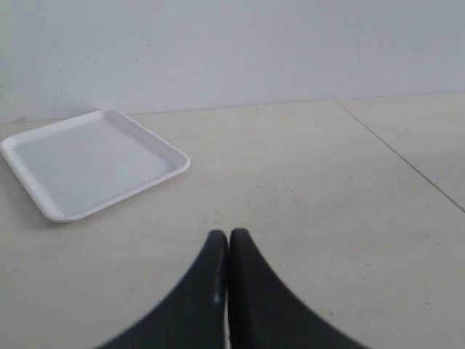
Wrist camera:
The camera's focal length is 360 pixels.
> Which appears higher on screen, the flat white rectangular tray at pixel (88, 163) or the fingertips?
the flat white rectangular tray at pixel (88, 163)
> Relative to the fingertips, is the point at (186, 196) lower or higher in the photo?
higher
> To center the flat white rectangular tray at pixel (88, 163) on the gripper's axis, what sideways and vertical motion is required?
left 20.0 cm / down 11.4 cm
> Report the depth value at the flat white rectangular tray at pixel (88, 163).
approximately 51.7 cm
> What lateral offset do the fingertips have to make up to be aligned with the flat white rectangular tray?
left 20.0 cm
